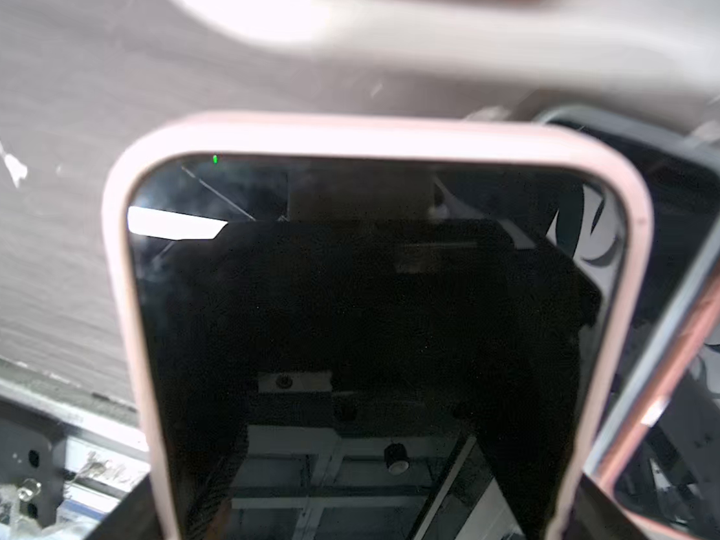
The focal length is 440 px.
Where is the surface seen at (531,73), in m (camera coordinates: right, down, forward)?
(0.060, -0.064, 0.144)

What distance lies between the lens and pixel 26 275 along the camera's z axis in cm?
22.0

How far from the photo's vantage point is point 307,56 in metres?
0.156

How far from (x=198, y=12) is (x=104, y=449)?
0.212 metres

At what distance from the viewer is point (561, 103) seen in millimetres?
146

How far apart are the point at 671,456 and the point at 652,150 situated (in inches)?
4.79

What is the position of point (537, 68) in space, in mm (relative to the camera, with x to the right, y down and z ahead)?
(62, -66, 143)

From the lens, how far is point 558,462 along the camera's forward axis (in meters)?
0.073

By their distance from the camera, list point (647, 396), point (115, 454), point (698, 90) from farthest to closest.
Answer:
point (115, 454)
point (647, 396)
point (698, 90)

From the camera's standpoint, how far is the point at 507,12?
139mm

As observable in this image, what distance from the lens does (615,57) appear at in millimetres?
137

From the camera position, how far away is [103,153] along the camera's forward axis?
0.189 meters

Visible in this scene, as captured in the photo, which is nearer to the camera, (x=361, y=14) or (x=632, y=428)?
(x=361, y=14)

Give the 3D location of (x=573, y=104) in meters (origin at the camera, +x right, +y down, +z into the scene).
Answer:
(0.075, -0.054, 0.145)

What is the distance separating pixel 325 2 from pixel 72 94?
113mm

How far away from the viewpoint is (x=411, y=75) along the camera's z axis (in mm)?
152

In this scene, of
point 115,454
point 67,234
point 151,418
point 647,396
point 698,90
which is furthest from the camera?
point 115,454

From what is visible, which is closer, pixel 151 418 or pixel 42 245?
pixel 151 418

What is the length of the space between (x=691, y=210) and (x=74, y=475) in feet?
1.049

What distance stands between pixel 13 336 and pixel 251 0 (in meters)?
0.202

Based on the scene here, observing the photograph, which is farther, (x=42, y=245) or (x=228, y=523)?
(x=42, y=245)

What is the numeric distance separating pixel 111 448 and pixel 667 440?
268 millimetres

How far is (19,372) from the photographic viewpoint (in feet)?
0.794
